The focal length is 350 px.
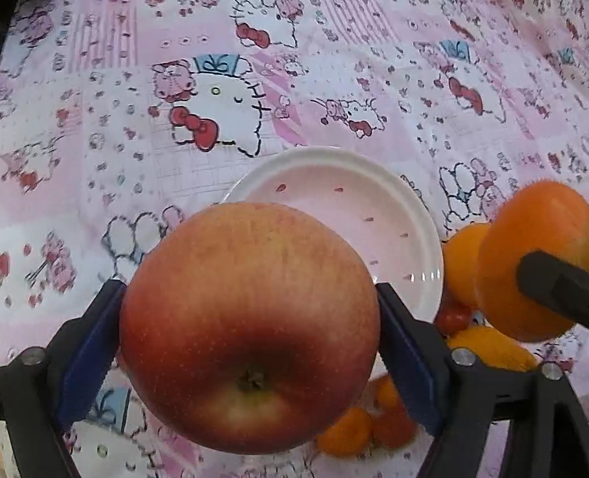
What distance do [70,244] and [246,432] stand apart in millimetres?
252

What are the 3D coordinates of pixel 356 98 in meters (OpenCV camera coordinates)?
(0.071, -0.150, 0.351)

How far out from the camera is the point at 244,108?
0.32 metres

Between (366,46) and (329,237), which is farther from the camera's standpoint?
(366,46)

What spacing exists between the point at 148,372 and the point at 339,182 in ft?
0.87

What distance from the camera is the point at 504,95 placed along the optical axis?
0.39m

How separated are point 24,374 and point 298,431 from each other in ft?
0.22

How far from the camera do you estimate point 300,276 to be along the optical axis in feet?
0.25

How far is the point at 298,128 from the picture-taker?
32.7 cm

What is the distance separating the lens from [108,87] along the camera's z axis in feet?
0.96

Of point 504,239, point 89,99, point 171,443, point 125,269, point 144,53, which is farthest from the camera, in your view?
point 144,53

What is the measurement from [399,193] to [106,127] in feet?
0.94

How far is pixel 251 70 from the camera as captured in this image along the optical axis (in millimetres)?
337

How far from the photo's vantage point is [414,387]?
81mm

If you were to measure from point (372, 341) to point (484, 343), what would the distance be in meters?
0.21

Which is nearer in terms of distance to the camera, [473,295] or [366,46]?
[473,295]

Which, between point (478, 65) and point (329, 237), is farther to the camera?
point (478, 65)

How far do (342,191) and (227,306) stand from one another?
0.849 feet

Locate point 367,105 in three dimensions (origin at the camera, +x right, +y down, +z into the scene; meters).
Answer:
(0.083, -0.142, 0.351)

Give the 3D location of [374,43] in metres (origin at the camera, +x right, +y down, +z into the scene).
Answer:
(0.110, -0.244, 0.383)

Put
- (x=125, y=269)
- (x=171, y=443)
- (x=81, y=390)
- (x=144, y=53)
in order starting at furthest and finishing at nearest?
(x=144, y=53) > (x=125, y=269) > (x=171, y=443) > (x=81, y=390)

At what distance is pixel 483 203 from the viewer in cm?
34.2

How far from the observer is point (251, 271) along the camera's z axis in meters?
0.07
